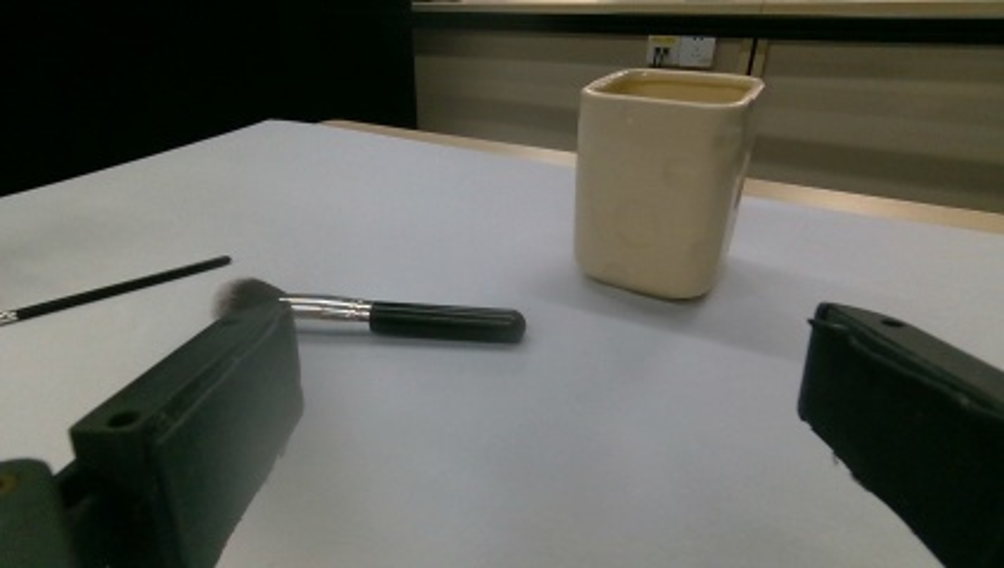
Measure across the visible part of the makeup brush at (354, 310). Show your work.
Actual span ≈ 16.0 cm
Edge pixels: (218, 296), (524, 329)
Apparent span = sqrt((524 - 218)^2 + (329 - 296)^2) = 308 px
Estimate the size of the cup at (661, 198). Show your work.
Actual span ≈ 13.1 cm
Edge pixels: (654, 294), (672, 72)
Apparent span = sqrt((672 - 654)^2 + (294 - 72)^2) = 223 px
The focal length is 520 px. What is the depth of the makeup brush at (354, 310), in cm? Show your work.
Depth = focal length * actual span / apparent span = 520 * 16.0 / 308 = 27.0 cm
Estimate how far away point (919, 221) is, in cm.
40.1
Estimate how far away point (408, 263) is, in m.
0.337
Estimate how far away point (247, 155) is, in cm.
55.6
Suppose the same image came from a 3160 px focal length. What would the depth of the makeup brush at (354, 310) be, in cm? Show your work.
Depth = focal length * actual span / apparent span = 3160 * 16.0 / 308 = 164.2 cm
